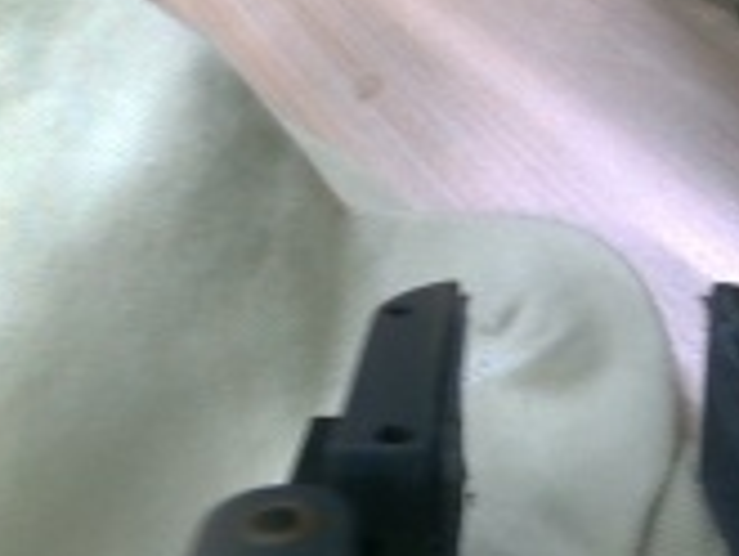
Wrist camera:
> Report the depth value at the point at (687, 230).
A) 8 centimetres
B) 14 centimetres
B
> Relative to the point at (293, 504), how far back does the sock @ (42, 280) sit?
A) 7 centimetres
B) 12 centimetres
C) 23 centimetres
A
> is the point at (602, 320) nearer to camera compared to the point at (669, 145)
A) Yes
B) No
A
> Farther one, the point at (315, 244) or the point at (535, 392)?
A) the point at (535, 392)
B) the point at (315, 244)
B
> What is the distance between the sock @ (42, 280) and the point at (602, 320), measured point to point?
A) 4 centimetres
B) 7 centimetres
B
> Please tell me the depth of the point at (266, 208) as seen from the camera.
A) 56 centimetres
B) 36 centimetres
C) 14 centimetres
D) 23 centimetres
C
